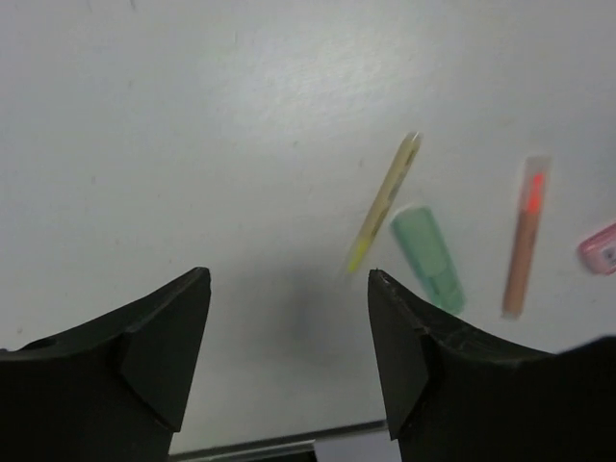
Relative to my fingers, the tan stick at (385,200) is on my right.
Depth-wise, along the approach, the tan stick at (385,200) lies in front of the fingers by 4.1 inches.
